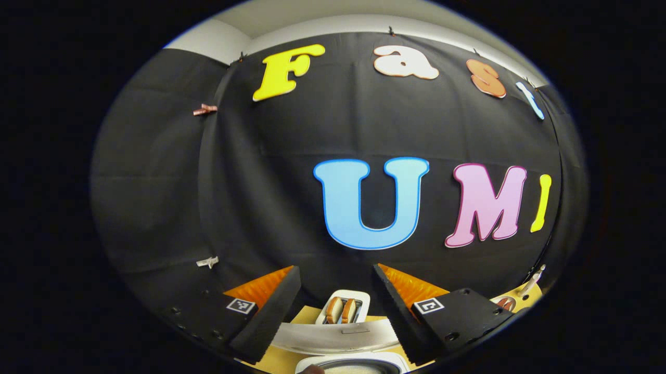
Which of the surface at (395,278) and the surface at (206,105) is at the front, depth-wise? surface at (395,278)
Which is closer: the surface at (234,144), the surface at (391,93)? surface at (391,93)
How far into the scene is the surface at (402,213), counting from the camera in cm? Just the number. 44.3
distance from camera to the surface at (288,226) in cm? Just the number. 53.0
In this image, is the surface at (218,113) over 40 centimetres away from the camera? yes
